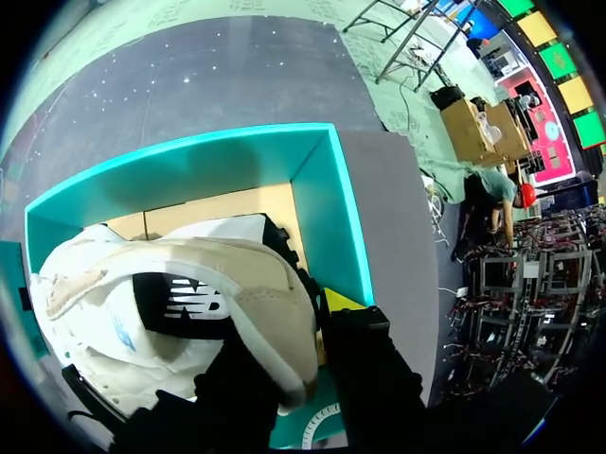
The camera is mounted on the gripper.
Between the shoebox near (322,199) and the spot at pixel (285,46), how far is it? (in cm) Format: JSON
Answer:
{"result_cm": 174.1}
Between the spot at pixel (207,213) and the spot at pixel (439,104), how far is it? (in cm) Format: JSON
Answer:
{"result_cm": 242.7}
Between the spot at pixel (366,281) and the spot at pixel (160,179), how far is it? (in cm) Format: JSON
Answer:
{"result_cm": 19.2}
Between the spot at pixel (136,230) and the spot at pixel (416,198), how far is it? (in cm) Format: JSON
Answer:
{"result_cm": 47.3}
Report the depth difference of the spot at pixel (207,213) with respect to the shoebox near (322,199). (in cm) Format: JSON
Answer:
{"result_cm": 5.4}
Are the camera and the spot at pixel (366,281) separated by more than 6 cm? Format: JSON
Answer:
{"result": true}
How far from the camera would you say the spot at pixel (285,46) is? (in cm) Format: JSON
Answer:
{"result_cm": 120.2}
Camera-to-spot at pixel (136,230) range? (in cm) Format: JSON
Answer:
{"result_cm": 19.8}
